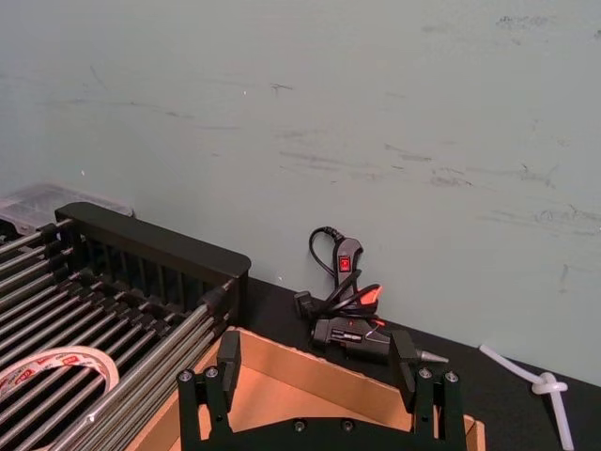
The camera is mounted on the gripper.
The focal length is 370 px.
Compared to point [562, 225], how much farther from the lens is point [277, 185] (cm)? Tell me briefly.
Looks like 8.6 centimetres.
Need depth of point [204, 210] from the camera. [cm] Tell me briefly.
Depth: 42.7 centimetres.
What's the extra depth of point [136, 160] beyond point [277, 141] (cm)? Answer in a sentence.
Point [136, 160] sits 8.4 centimetres further back.
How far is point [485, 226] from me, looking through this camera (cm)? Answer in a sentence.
I'd say 31.0 centimetres.
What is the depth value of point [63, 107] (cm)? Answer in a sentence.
I'd say 44.9 centimetres.
